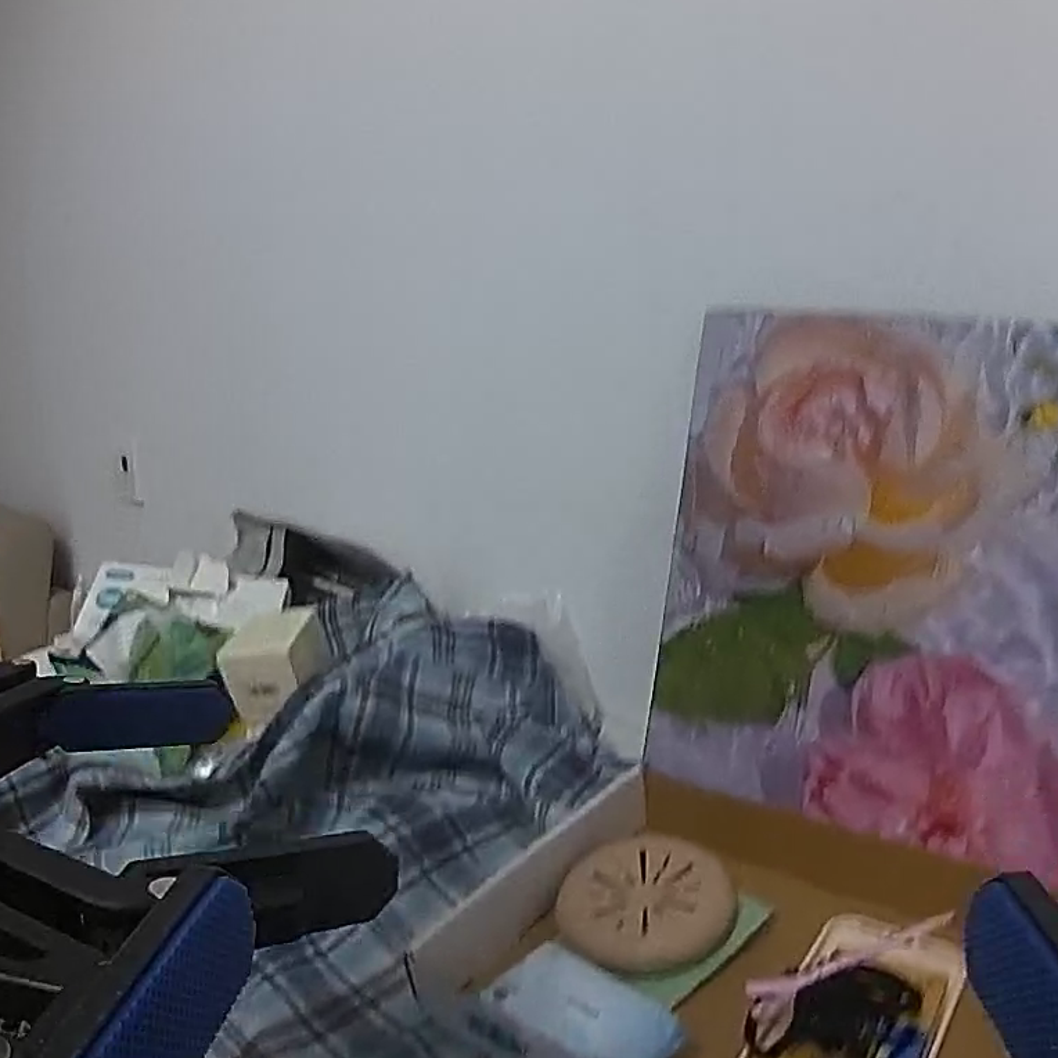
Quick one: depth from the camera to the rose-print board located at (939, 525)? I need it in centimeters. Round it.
I'd say 41 cm.
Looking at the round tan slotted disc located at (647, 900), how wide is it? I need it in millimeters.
Probably around 81 mm.
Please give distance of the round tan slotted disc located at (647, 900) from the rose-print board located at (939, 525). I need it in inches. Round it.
I'd say 9 in.
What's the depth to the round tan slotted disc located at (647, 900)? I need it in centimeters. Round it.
Its depth is about 37 cm.
